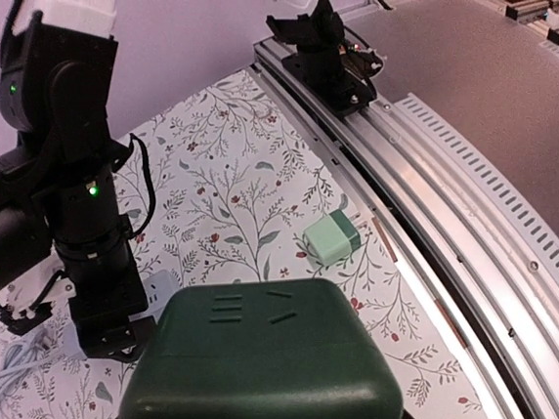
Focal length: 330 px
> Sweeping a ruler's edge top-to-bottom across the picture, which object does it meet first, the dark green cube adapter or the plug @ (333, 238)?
The plug
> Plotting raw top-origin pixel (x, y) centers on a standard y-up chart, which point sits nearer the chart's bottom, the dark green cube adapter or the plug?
The plug
